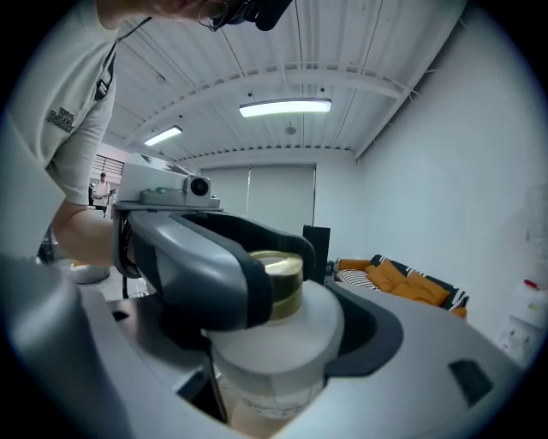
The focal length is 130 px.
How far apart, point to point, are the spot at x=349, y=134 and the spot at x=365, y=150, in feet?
2.0
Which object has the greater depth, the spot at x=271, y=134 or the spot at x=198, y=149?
spot at x=198, y=149
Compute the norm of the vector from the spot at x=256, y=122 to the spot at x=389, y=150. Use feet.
8.2
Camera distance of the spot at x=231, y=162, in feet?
11.6
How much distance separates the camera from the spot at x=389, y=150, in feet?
5.3
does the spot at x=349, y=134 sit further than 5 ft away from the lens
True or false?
true
